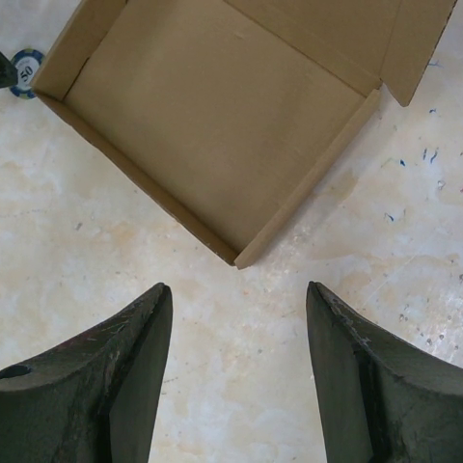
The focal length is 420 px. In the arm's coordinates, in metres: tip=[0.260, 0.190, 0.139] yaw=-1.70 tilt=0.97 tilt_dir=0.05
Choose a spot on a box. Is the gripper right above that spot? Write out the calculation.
Box: at (217, 91)
Going straight down, the gripper lands at: (293, 280)
Offset right in the picture: about -0.050 m
Offset up in the picture: about 0.130 m
Picture right, in the arm's axes = (cos(yaw), sin(yaw)) = (cos(-1.70), sin(-1.70)) = (-0.129, -0.992)
Picture up, in the arm's axes = (-sin(yaw), cos(yaw)) = (0.992, -0.129)
Move = offset right * picture right + offset up * picture up = -0.050 * (-0.129, -0.992) + 0.130 * (0.992, -0.129) = (0.135, 0.033) m
Target = tip + move = (0.260, 0.190) + (0.135, 0.033) = (0.395, 0.223) m
Distance to move = sqrt(0.135^2 + 0.033^2) = 0.139 m
Lined up (within 0.02 m)? 0.139 >= 0.02, so no
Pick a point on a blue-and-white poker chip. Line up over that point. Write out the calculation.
Blue-and-white poker chip: at (26, 60)
Going straight down, the gripper lands at: (293, 280)
Offset right in the picture: about -0.212 m
Offset up in the picture: about 0.173 m
Picture right, in the arm's axes = (cos(yaw), sin(yaw)) = (cos(-1.70), sin(-1.70)) = (-0.129, -0.992)
Picture up, in the arm's axes = (-sin(yaw), cos(yaw)) = (0.992, -0.129)
Move = offset right * picture right + offset up * picture up = -0.212 * (-0.129, -0.992) + 0.173 * (0.992, -0.129) = (0.199, 0.188) m
Target = tip + move = (0.260, 0.190) + (0.199, 0.188) = (0.459, 0.378) m
Distance to move = sqrt(0.199^2 + 0.188^2) = 0.274 m
Lined up already (within 0.02 m)? 0.274 >= 0.02, so no
